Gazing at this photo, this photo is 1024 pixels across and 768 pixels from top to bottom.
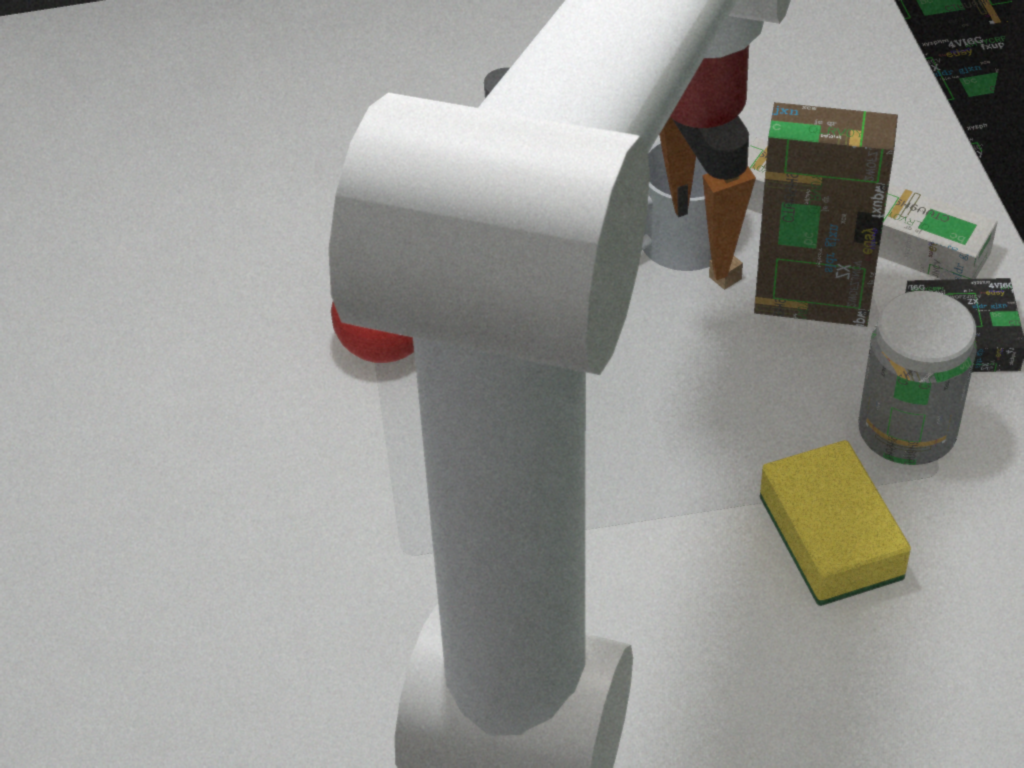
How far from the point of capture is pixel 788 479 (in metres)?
1.270

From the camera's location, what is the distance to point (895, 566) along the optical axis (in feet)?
4.061

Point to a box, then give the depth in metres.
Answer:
(823,212), 1.327 metres

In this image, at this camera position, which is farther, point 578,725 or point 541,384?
point 578,725

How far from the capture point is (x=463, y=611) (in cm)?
87.3

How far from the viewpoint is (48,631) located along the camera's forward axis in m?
1.261

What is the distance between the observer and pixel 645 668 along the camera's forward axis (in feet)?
4.004

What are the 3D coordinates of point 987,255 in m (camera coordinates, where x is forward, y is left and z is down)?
(1.443, -0.376, -0.102)

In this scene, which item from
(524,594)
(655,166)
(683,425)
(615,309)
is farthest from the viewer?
(655,166)

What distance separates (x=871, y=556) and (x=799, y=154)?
0.288 metres

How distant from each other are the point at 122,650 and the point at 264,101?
568 millimetres

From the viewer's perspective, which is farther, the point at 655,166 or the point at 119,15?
the point at 119,15

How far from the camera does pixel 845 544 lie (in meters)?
1.232

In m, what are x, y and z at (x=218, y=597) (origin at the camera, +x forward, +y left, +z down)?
(1.273, 0.205, 0.149)

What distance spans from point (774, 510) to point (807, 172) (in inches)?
9.51

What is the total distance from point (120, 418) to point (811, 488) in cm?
52.0

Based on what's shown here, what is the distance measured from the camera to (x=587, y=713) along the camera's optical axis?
93.1 cm

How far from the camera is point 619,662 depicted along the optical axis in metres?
0.954
